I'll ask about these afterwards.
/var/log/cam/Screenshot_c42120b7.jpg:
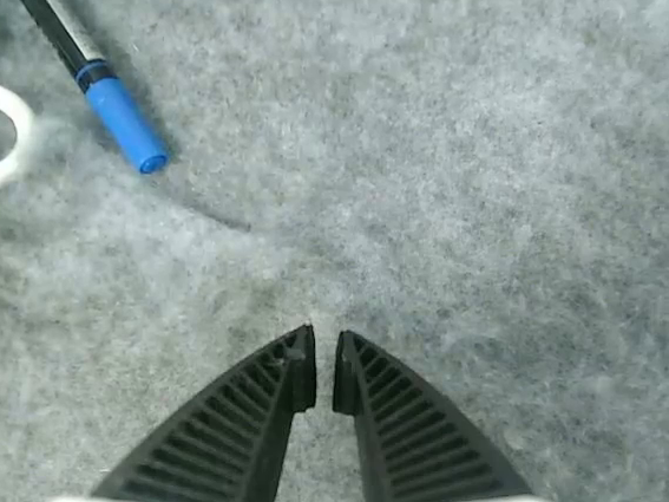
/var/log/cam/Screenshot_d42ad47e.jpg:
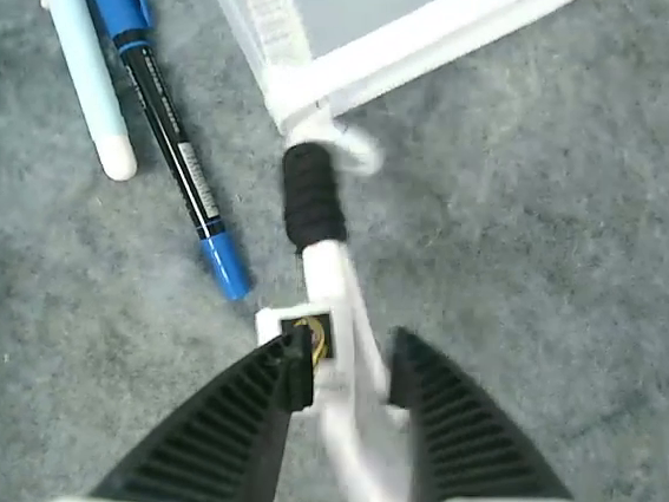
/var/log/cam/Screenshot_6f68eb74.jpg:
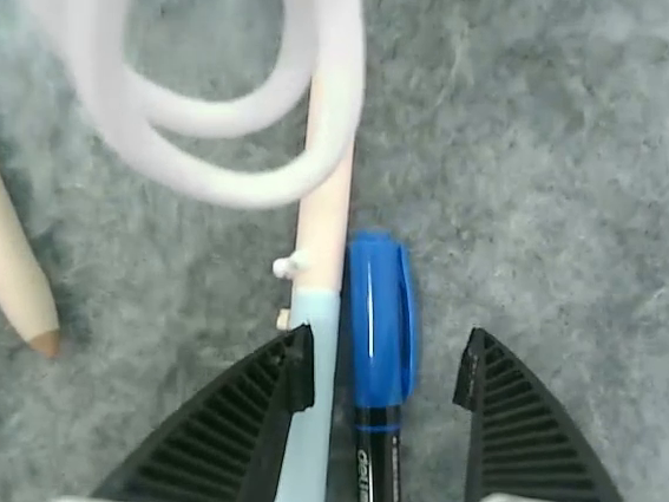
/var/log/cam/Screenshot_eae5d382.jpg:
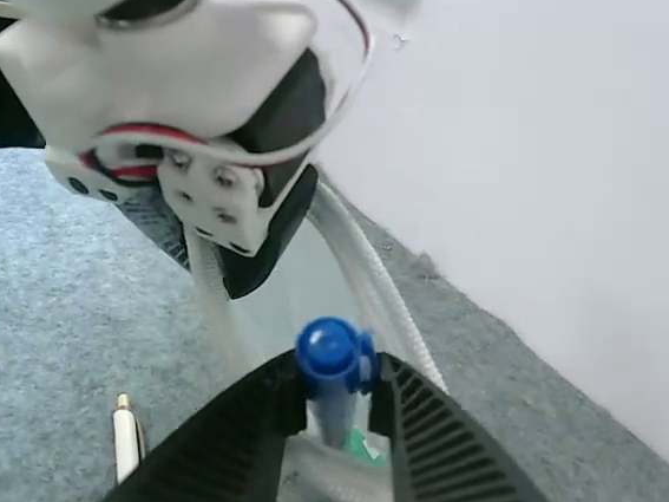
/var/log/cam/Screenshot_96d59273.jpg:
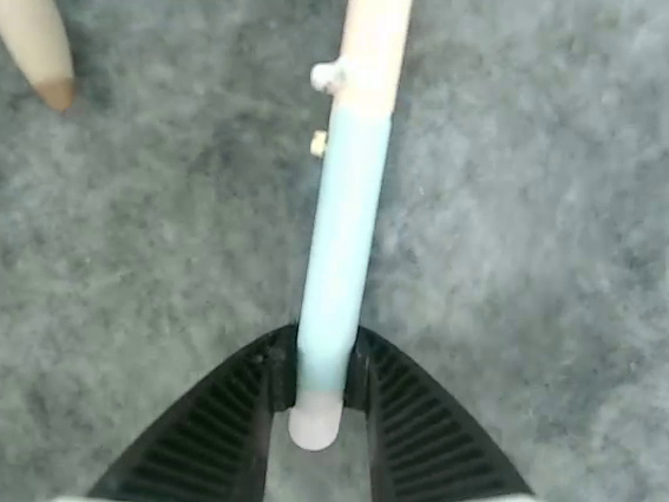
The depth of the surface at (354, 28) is 10 cm.
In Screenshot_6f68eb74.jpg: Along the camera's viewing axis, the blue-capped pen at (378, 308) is 13 cm out.
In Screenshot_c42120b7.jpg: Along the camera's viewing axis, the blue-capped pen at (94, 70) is 15 cm out.
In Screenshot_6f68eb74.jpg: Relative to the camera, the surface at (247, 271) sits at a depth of 14 cm.
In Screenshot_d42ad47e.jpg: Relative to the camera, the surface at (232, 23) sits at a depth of 19 cm.
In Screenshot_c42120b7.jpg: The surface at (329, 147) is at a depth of 15 cm.
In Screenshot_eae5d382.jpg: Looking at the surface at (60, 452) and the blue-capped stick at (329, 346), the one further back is the surface at (60, 452).
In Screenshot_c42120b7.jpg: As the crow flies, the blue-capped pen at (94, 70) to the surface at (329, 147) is 7 cm.
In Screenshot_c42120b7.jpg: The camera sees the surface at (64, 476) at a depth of 14 cm.
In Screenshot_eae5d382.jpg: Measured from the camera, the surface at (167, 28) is 11 cm away.
